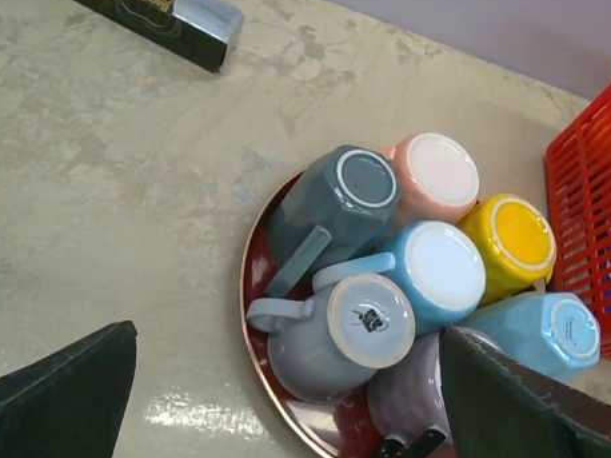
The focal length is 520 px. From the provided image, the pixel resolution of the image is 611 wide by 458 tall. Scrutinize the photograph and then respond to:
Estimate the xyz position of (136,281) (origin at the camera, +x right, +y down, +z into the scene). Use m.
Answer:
(-0.130, 0.040, 0.399)

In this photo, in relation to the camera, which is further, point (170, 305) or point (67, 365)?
point (170, 305)

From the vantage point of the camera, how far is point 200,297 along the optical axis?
0.41 metres

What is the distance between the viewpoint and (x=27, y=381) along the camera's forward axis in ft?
0.32

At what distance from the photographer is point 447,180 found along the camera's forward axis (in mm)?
431

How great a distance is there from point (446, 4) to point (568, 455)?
63.4cm

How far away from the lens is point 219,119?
19.32 inches

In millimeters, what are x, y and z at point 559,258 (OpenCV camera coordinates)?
(274, 32, 554)

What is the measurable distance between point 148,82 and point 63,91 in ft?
0.24

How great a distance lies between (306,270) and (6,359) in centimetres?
21.3

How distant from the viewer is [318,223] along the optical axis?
1.238ft

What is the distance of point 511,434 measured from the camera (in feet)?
0.31

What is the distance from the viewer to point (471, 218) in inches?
17.53

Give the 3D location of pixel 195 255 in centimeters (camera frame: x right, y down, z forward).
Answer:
(-9.0, 2.2, 42.5)

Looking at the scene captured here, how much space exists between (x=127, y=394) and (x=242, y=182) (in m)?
0.34

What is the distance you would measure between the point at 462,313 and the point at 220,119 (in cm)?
27.8

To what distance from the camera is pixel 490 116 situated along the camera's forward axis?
2.090 feet

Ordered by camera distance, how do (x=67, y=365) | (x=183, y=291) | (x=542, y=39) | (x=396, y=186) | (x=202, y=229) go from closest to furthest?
(x=67, y=365) → (x=396, y=186) → (x=183, y=291) → (x=202, y=229) → (x=542, y=39)

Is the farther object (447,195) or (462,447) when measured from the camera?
(447,195)

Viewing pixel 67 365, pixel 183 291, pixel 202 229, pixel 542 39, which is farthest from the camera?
pixel 542 39

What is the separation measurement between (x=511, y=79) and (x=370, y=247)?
41.5 centimetres

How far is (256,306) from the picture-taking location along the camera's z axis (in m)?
0.38
